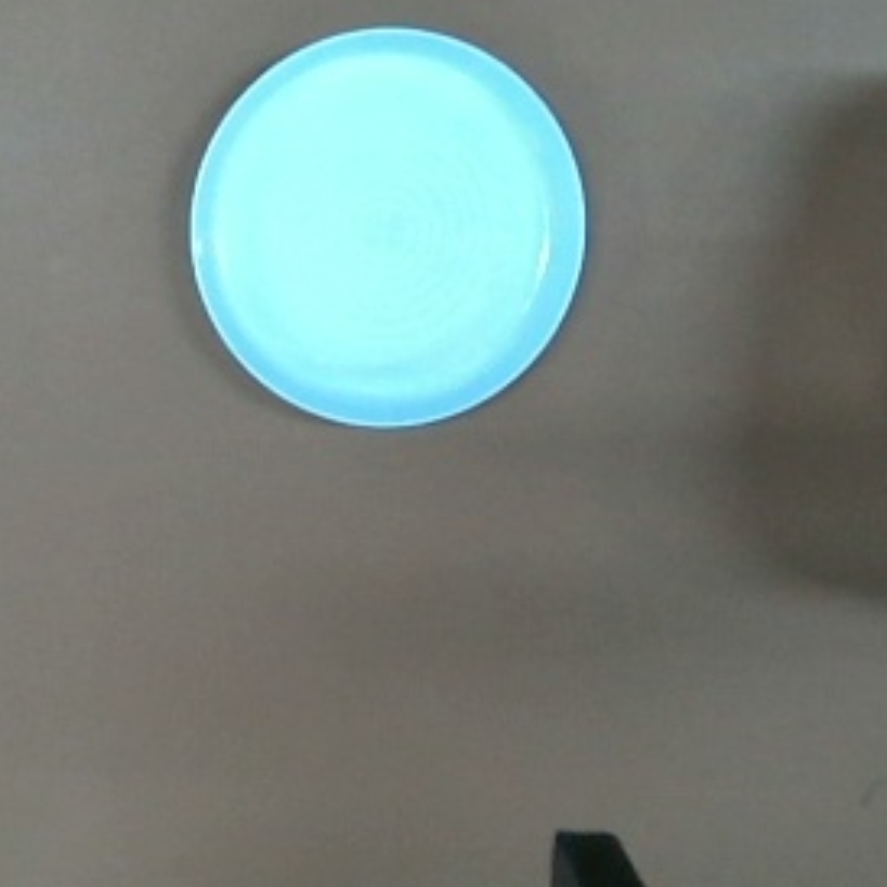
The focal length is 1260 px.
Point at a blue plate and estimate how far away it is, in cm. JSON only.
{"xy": [388, 216], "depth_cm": 60.4}
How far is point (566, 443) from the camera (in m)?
0.63
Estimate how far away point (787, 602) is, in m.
0.64
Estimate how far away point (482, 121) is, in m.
0.60
